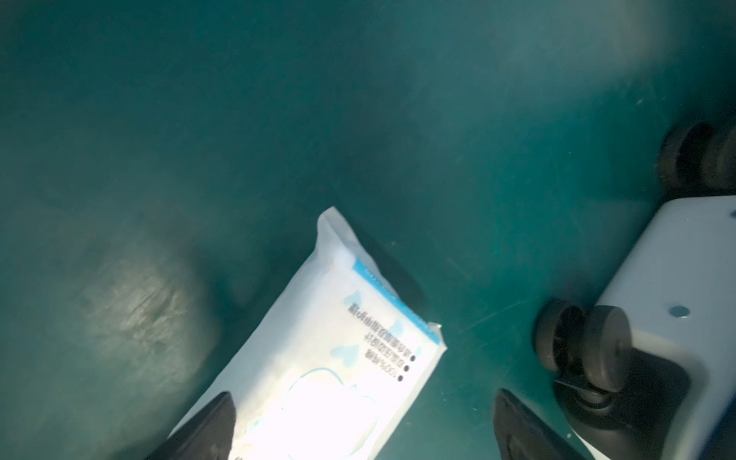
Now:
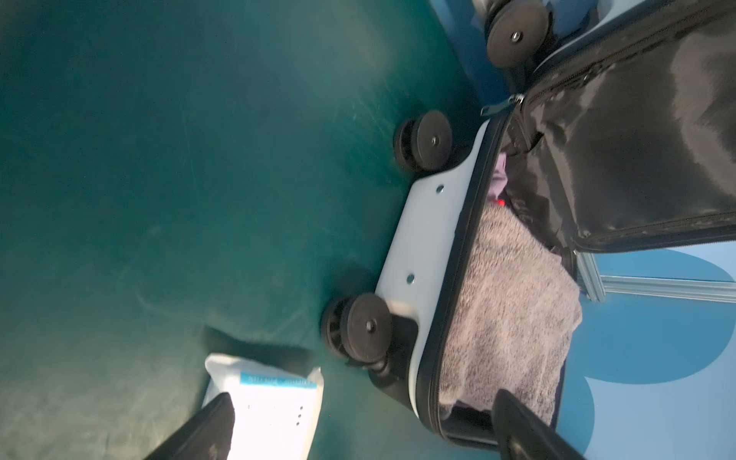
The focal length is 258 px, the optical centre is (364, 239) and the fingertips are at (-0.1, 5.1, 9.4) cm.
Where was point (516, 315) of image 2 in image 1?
out of view
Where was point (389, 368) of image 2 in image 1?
[613, 407]
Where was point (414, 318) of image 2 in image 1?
[683, 365]
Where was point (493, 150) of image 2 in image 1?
out of view
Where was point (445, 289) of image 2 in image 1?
out of view
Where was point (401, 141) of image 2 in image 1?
[682, 145]
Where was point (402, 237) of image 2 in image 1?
[650, 257]
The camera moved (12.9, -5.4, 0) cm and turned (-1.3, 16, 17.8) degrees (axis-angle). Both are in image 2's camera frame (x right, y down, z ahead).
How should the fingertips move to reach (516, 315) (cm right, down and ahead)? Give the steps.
In image 1: out of view, so can't triangulate
Estimated depth ≈ 28.5 cm
Right of the camera ≈ 16.9 cm
Down from the camera ≈ 7.8 cm
From the fingertips = (right, down, depth) - fingertips = (16.9, 7.8, 28.5) - (-0.1, 5.1, 9.4) = (17.0, 2.7, 19.1) cm
Between the fingers? no
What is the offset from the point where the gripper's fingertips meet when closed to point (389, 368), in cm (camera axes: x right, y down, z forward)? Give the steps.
In image 1: (613, 407)
Lens distortion: small
With the camera's turn undone = (613, 407) rotated by (1.3, -16, -17.8) degrees = (528, 310)
Disparity in x = 528 - 389 = 139 px
Pixels from centre = 528 - 364 = 164 px
Depth = (focal length * move right - pixels from centre * move ahead) / disparity = (258 * 12.9 - 164 * 0) / 139 = (3328.2 - 0) / 139 = 3328.2 / 139 = 23.9 cm
Right of the camera ≈ 2.4 cm
Down from the camera ≈ 11.2 cm
From the fingertips = (right, down, depth) - fingertips = (2.4, 11.2, 23.9) - (-0.1, 5.1, 9.4) = (2.5, 6.1, 14.5) cm
Between the fingers? no
